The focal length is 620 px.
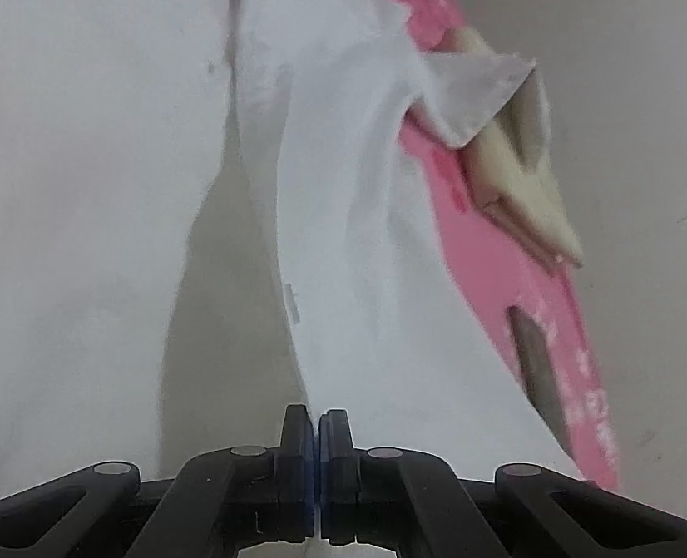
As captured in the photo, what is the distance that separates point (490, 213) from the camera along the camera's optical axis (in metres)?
0.61

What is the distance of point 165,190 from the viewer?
21.1cm

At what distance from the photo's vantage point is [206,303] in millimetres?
208

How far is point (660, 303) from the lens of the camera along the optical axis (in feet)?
4.47

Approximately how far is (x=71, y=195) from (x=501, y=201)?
0.49 m

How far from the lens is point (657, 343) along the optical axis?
134.8 cm

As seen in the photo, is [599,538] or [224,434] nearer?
[599,538]

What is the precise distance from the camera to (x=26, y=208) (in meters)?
0.16

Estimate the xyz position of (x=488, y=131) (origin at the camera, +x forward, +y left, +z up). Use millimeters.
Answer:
(608, -147, 149)

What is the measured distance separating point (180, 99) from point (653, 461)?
1.40 meters

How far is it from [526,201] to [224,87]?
429mm

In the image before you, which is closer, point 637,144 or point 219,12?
point 219,12

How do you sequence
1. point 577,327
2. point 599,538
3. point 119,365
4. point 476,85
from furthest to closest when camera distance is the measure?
point 577,327
point 476,85
point 119,365
point 599,538

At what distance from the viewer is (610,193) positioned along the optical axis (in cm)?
149.8

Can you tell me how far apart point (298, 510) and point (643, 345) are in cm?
146.3

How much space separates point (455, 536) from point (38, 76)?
17.9 centimetres

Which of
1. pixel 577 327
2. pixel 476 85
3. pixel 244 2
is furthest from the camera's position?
pixel 577 327

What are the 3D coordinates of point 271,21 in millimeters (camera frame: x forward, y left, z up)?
(328, 40, 145)

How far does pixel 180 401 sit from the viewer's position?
0.598 ft

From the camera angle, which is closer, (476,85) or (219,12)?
(219,12)

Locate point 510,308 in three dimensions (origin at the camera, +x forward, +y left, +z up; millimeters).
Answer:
(546, -150, -26)

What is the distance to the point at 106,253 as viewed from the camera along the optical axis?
0.18 metres

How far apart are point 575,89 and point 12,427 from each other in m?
1.75
